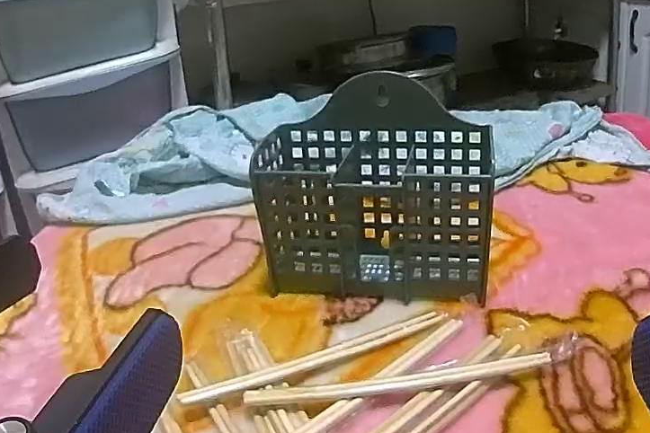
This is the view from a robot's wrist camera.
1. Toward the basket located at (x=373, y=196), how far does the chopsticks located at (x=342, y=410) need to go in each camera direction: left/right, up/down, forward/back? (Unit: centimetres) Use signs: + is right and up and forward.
+1.5, +12.3, +8.7
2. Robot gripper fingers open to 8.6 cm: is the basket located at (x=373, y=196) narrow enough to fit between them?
no
